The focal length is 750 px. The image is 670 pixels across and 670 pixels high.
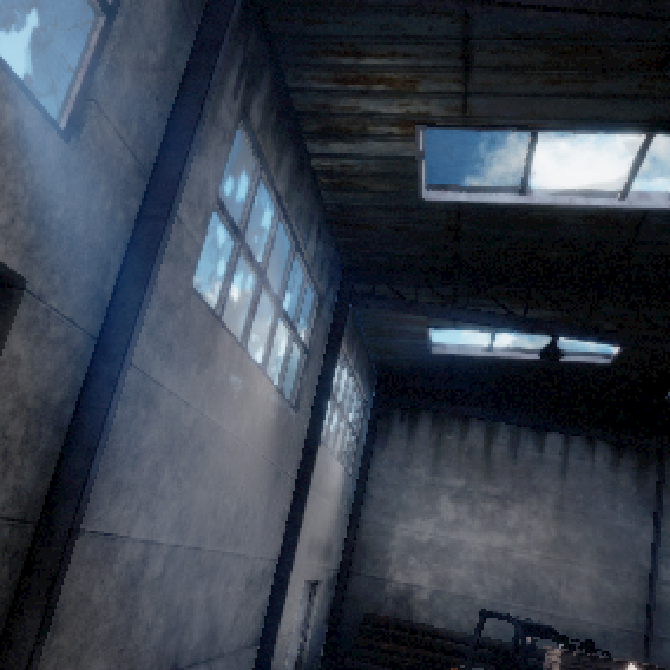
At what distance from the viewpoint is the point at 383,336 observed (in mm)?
18111

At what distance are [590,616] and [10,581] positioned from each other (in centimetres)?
1758

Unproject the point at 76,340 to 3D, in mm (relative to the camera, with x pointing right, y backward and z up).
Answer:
(-1794, -5356, -35)

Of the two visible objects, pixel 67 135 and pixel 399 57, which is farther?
pixel 399 57

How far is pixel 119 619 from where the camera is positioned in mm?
6853

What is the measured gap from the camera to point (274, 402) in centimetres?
1091

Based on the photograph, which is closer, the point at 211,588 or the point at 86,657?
the point at 86,657

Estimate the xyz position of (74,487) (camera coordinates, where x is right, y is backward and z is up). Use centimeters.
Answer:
(-179, -533, -105)

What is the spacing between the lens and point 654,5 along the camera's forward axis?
5911 mm

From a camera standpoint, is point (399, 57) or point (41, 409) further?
point (399, 57)

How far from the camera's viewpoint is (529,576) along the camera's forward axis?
1976 centimetres

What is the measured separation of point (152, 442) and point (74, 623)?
1.60 metres

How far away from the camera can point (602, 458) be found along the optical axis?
67.0ft

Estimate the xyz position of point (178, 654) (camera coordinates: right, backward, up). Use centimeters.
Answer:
(-173, -858, -355)

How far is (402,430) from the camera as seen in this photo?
21.4 m

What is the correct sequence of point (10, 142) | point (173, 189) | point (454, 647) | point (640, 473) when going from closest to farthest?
point (10, 142), point (173, 189), point (454, 647), point (640, 473)

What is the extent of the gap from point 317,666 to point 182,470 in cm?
1337

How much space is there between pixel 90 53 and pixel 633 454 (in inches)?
743

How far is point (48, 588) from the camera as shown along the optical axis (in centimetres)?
514

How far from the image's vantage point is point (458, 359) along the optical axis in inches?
761

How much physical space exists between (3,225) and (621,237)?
993cm

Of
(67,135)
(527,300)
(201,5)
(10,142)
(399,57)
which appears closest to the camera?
(10,142)

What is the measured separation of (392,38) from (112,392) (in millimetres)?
4953
